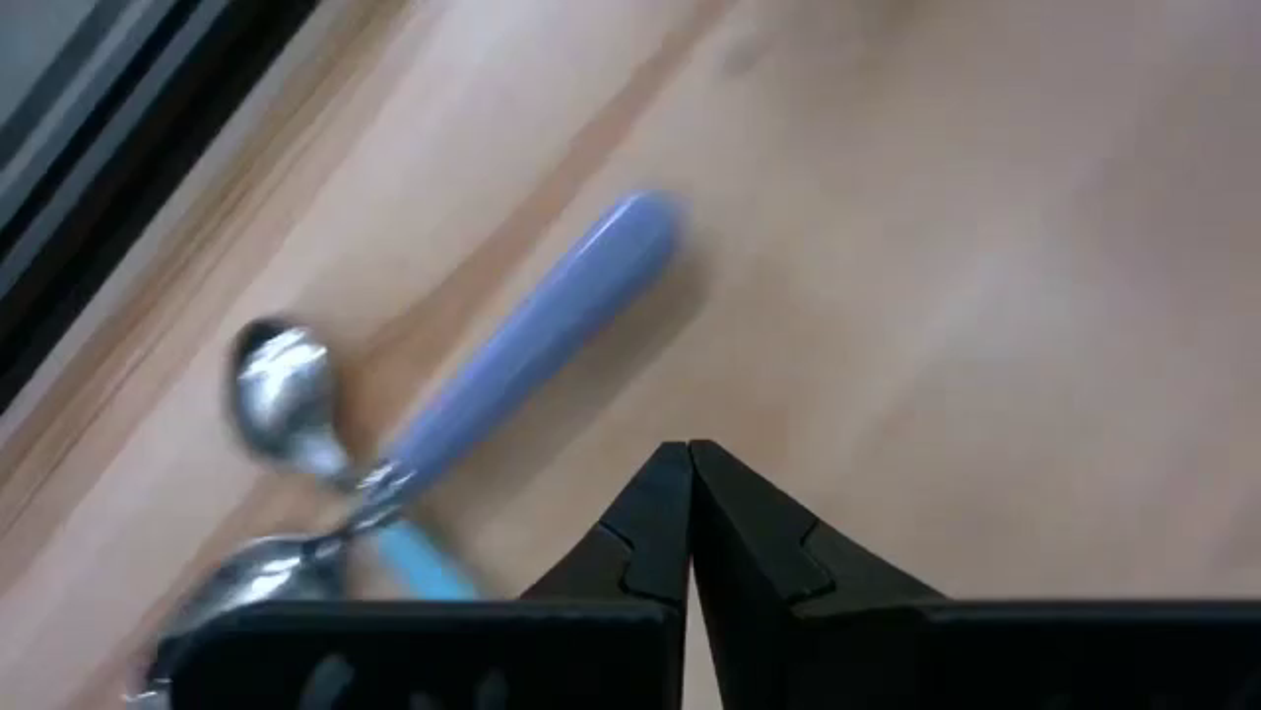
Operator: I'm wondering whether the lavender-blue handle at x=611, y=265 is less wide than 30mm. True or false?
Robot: true
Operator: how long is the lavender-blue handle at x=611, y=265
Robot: My estimate is 99mm.
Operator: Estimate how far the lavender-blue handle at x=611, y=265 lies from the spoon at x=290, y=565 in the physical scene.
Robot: roughly 102mm
